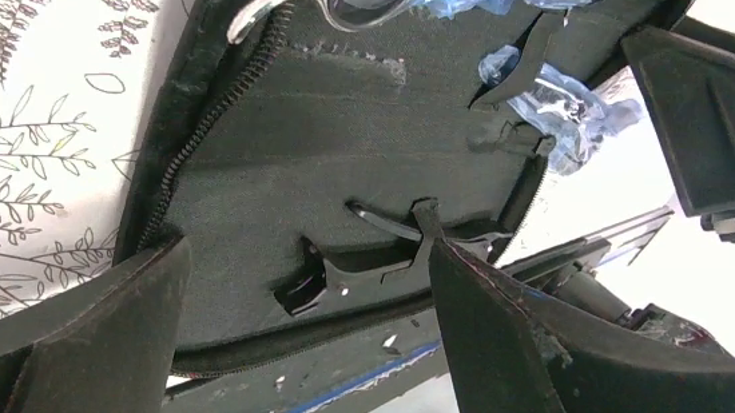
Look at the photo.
Approach-axis distance from fingertips to the black pouch, please. Report lengths in m. Round it. Answer: 0.03 meters.
